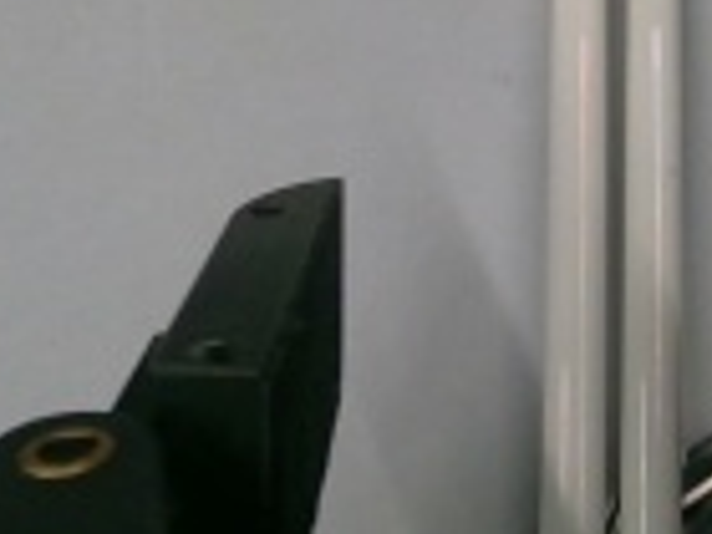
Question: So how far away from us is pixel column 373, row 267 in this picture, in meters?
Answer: The depth is 0.138 meters.

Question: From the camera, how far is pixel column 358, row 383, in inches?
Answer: 5.2 inches, roughly.

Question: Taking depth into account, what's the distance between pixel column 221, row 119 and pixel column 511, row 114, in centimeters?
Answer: Roughly 3.9 centimeters in a straight line.

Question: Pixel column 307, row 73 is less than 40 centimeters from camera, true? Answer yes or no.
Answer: yes

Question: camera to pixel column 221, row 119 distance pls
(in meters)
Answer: Looks like 0.150 meters.

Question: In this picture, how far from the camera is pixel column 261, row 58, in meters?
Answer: Roughly 0.153 meters.

